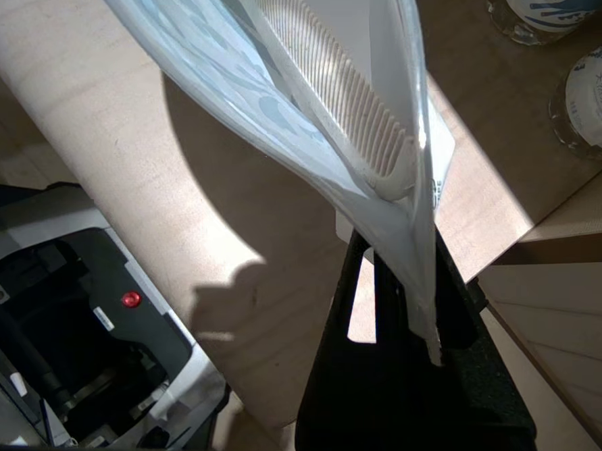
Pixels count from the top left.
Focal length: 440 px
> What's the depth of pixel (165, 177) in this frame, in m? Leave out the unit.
0.251
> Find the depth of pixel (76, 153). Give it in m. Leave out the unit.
0.258
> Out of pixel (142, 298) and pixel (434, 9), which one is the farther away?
pixel (142, 298)
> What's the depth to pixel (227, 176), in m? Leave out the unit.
0.252
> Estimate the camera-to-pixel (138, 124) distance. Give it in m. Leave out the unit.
0.254
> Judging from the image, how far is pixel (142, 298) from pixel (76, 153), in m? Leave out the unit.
0.535
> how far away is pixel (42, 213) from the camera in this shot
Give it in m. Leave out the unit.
0.751
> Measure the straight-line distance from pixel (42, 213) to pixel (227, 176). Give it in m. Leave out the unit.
0.621
